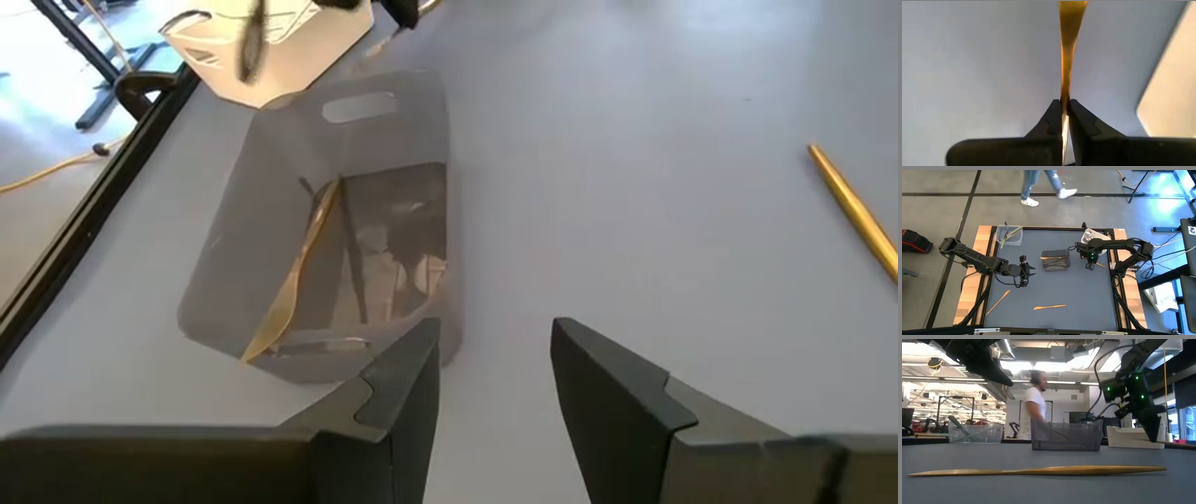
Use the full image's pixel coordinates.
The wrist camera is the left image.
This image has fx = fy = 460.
end effector lateral offset to the dark grey bin near [339, 223]	Left 9.9 cm.
